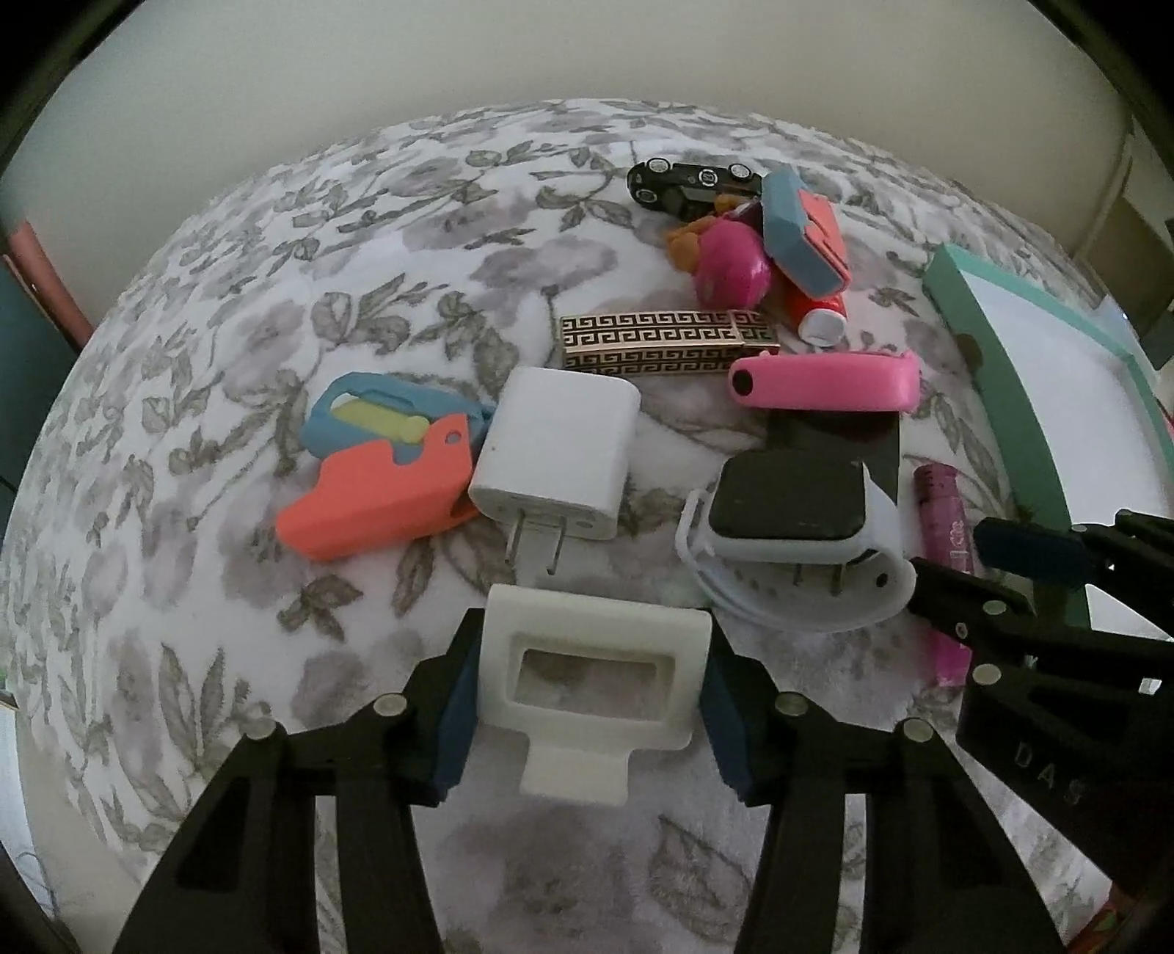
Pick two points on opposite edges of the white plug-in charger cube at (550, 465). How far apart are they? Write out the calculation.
True size ≈ 4.0 cm
Edge pixels: (480, 452), (625, 479)
Size in the image = √((625 − 480)² + (479 − 452)²) = 147 px
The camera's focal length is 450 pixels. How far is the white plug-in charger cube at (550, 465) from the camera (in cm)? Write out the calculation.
Distance from the camera = focal length × true size / size in the image = 450 × 4.0 / 147 = 12.2 cm
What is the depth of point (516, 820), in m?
0.102
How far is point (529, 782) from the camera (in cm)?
8.5
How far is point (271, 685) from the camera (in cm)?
11.8
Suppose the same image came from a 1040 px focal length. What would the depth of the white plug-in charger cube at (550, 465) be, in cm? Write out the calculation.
Distance from the camera = focal length × true size / size in the image = 1040 × 4.0 / 147 = 28.3 cm
